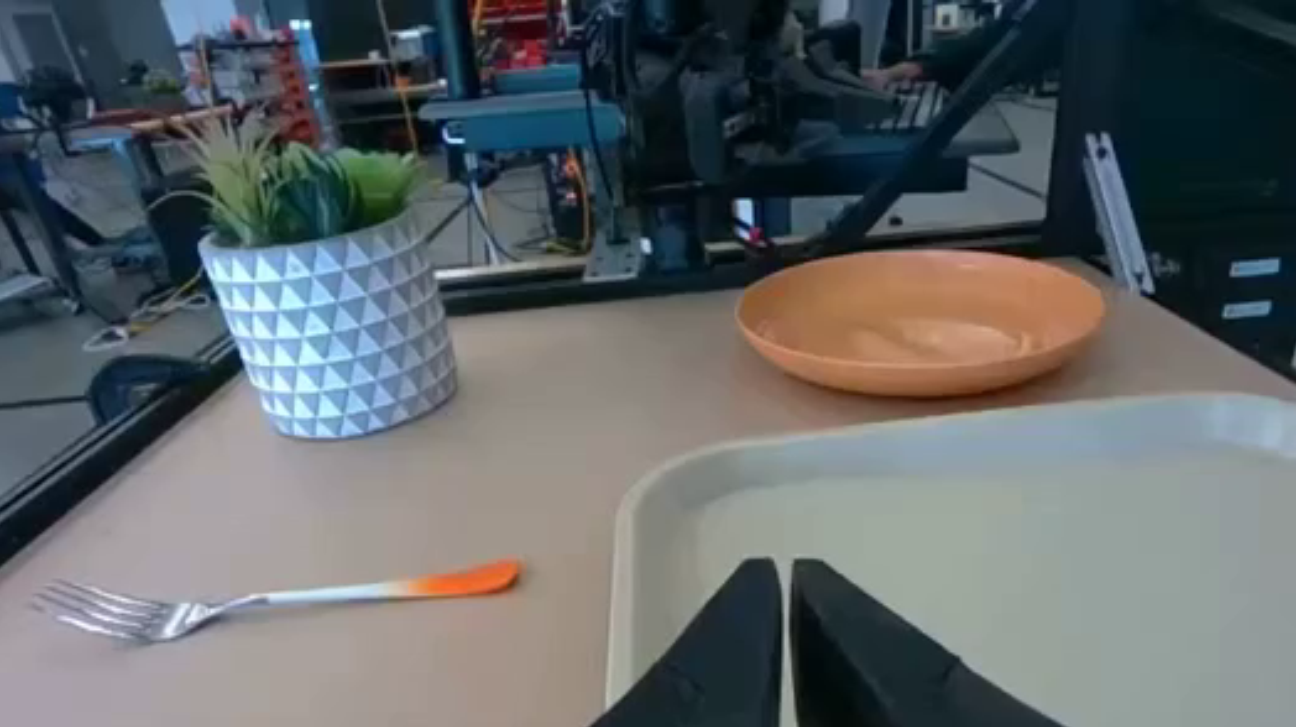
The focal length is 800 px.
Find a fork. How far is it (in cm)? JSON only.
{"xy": [107, 614], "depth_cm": 35.2}
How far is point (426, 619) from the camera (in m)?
0.351
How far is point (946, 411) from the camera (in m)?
0.500
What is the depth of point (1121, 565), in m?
0.343
